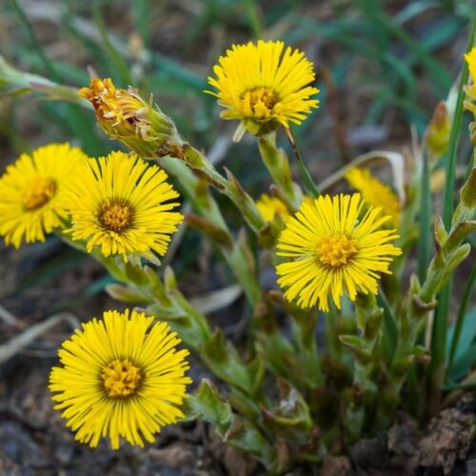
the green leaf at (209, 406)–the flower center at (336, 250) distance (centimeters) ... 5.4
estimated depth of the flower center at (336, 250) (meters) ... 0.248
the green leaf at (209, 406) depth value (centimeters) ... 27.6
